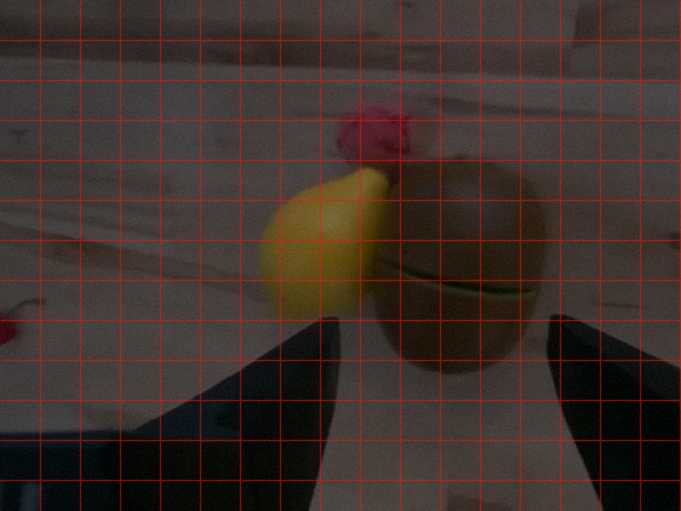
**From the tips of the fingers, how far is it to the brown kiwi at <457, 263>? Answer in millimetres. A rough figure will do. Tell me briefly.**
My estimate: 23 mm.

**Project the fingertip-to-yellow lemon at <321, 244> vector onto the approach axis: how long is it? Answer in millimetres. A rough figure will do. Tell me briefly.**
44 mm more.

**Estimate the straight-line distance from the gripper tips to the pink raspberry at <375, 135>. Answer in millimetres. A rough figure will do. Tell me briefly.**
Around 74 mm, I'd say.

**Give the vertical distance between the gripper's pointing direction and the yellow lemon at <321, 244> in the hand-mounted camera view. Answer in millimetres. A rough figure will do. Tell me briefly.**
8 mm up.

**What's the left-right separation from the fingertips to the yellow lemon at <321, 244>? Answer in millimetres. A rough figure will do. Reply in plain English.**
Roughly 37 mm to the left for the yellow lemon at <321, 244>.

